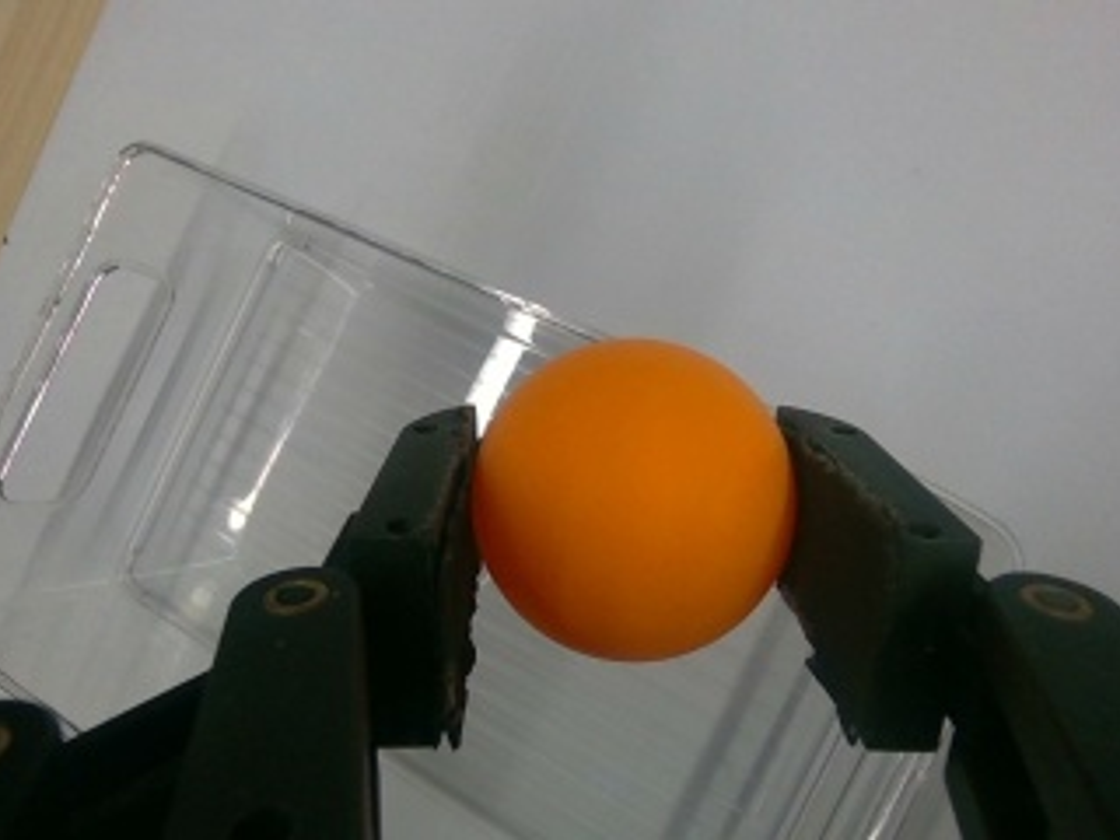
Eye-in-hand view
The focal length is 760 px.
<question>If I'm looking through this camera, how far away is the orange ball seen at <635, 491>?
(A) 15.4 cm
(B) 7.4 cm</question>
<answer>(B)</answer>
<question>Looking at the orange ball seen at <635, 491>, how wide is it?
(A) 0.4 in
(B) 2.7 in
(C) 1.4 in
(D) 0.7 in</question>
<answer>(C)</answer>
